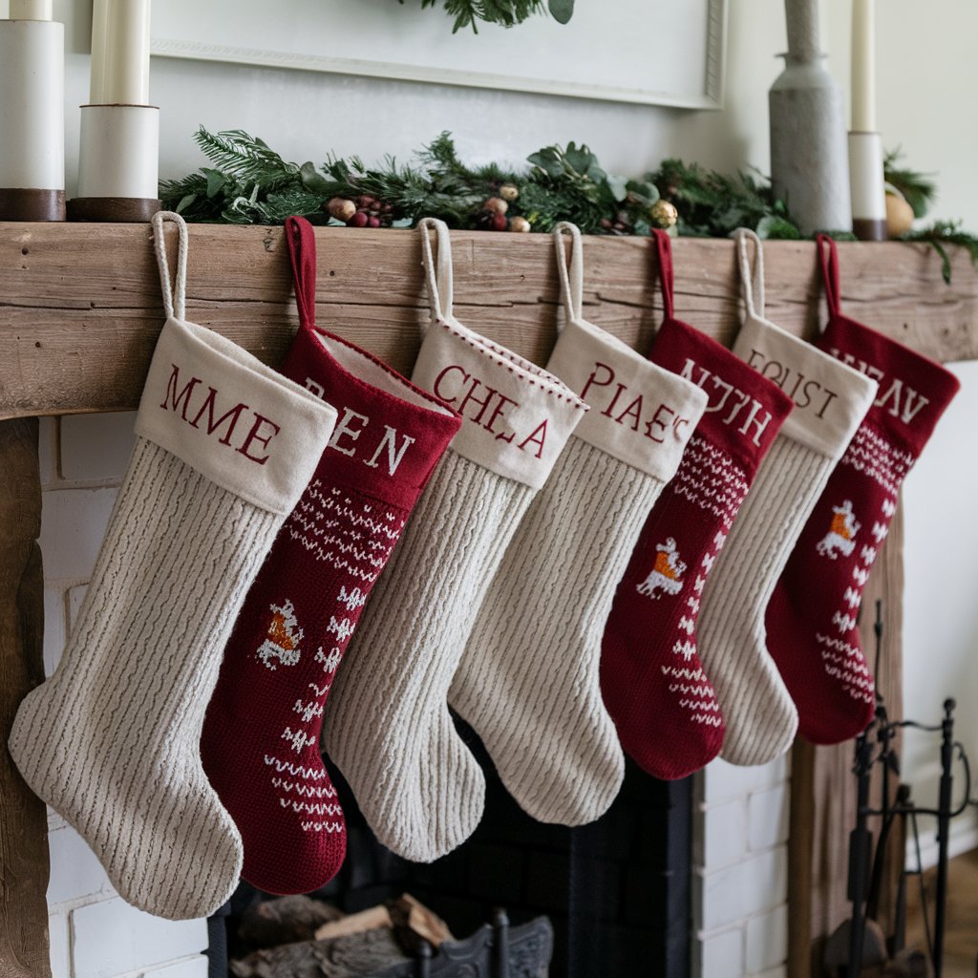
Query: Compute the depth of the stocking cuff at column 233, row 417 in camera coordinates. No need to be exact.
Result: ~1.5 m
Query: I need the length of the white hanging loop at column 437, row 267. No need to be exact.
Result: ~0.1 m
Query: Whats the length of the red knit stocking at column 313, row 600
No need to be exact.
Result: ~0.6 m
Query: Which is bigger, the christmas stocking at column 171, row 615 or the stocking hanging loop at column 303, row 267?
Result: the christmas stocking
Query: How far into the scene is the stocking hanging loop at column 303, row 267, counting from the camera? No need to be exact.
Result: ~1.6 m
